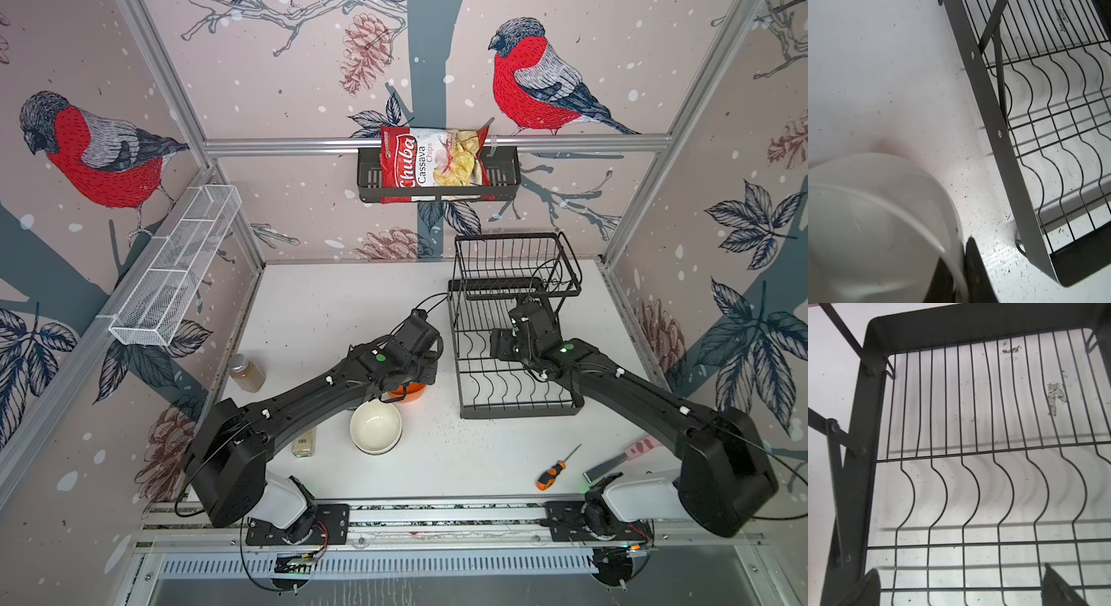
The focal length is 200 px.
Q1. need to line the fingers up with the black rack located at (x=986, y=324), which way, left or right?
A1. Right

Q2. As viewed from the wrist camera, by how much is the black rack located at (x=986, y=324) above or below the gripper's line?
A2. Up by 0.120 m

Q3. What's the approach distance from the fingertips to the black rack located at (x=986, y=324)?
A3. 0.233 m

